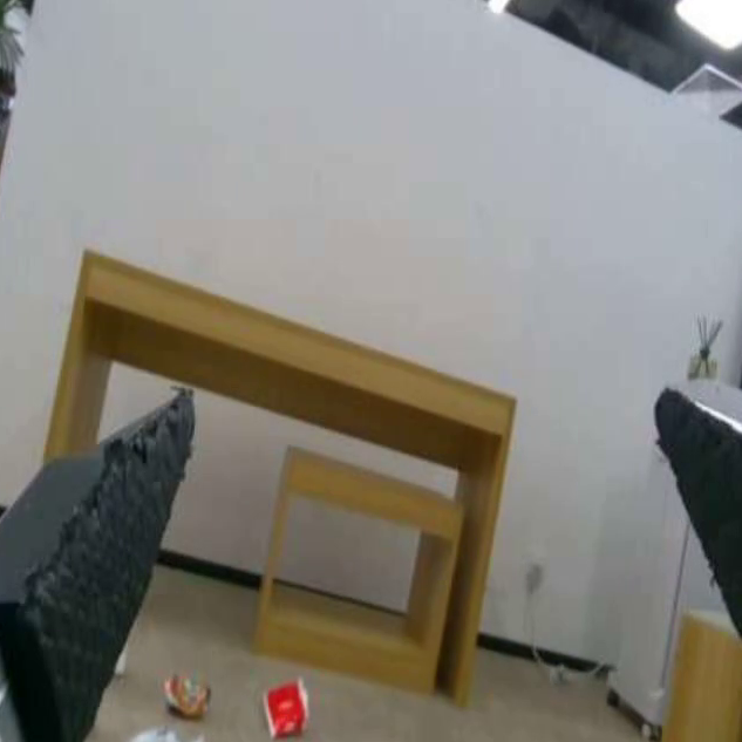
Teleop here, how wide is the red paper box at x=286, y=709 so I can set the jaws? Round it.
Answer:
0.1 metres
